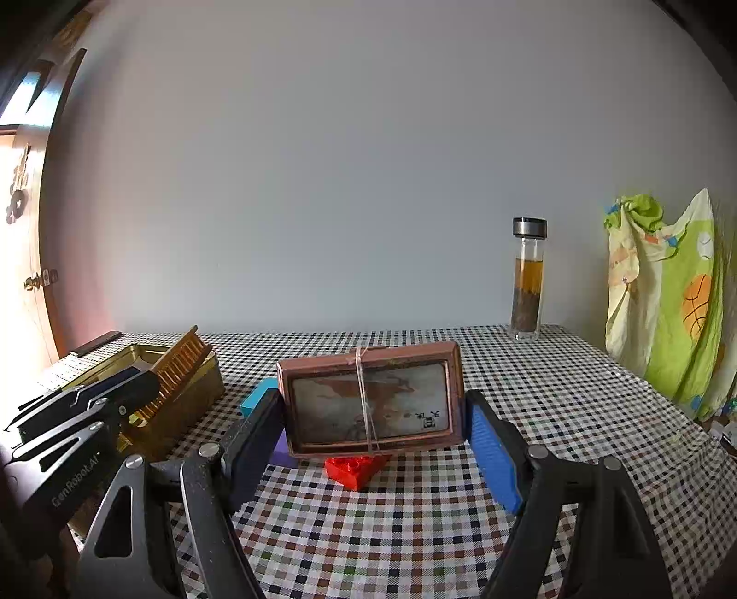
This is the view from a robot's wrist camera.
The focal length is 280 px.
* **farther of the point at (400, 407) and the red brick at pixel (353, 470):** the red brick at pixel (353, 470)
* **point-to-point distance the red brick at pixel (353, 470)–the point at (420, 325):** 372 millimeters
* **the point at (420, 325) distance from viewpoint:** 528 millimeters
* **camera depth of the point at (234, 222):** 484 millimeters
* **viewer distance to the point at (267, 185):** 463 millimeters
